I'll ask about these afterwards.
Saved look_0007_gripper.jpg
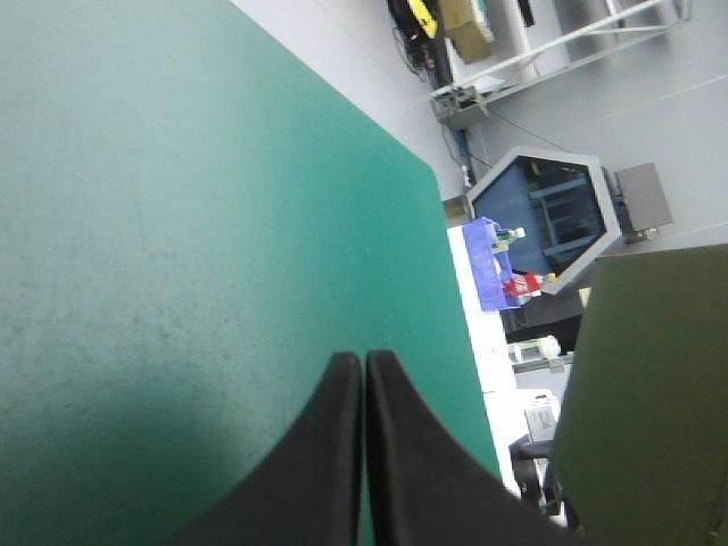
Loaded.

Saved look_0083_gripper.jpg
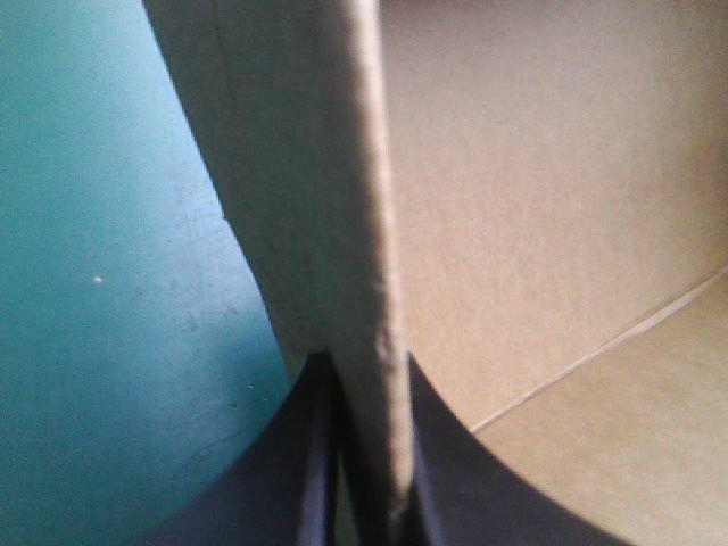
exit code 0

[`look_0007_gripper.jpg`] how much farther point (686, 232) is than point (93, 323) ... 438.4 cm
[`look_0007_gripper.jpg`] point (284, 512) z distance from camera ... 6.4 cm
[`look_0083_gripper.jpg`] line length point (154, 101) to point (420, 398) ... 30.4 cm
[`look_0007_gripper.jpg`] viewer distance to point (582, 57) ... 516.9 cm
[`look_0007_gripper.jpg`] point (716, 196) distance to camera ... 464.7 cm
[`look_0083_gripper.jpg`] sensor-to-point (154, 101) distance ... 34.3 cm
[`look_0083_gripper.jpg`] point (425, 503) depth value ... 6.6 cm
